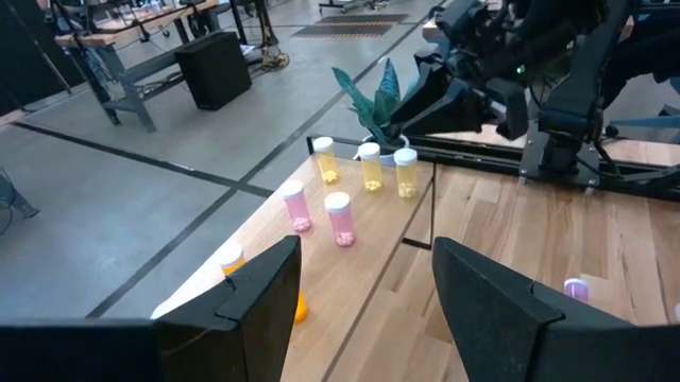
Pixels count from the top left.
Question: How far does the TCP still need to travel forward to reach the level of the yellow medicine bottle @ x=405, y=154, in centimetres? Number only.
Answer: 30.6

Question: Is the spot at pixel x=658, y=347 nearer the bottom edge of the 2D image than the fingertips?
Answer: yes

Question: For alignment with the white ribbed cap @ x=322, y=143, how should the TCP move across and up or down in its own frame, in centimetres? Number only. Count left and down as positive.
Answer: [3.8, 4.0]

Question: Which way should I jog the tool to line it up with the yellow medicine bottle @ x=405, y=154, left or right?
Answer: right

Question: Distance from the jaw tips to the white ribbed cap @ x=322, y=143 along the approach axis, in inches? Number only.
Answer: 14.3

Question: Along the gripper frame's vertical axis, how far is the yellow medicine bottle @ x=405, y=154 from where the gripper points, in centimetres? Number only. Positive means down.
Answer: 4.1

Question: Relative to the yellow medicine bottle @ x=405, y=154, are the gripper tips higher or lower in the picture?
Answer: lower

